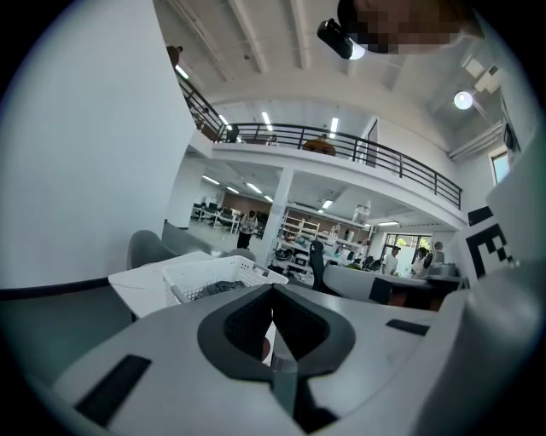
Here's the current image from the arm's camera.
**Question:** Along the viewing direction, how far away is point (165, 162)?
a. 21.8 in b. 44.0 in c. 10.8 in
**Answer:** b

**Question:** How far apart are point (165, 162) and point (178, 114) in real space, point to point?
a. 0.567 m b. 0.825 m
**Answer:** a

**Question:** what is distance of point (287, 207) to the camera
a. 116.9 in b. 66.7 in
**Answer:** a

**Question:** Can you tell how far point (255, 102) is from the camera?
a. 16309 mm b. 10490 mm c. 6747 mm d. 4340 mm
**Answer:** d

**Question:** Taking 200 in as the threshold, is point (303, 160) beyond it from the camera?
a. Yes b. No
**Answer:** b

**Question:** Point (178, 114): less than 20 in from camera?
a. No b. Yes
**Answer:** a

